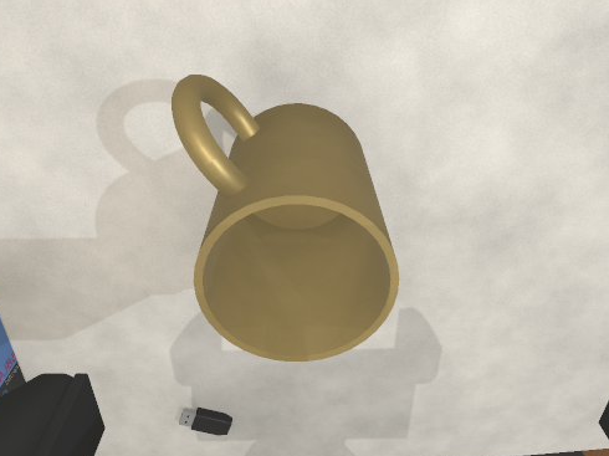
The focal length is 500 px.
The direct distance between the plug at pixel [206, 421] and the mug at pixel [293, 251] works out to 6.5 inches.
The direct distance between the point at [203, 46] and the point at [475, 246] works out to 7.0 inches.
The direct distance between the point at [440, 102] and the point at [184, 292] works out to 7.0 inches.
